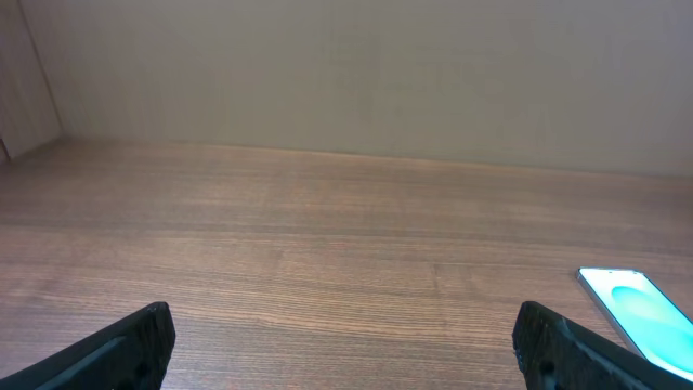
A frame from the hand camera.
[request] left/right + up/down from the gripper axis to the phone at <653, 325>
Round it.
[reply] right 11 in, down 7 in
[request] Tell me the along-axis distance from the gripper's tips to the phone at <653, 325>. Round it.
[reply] 6 in
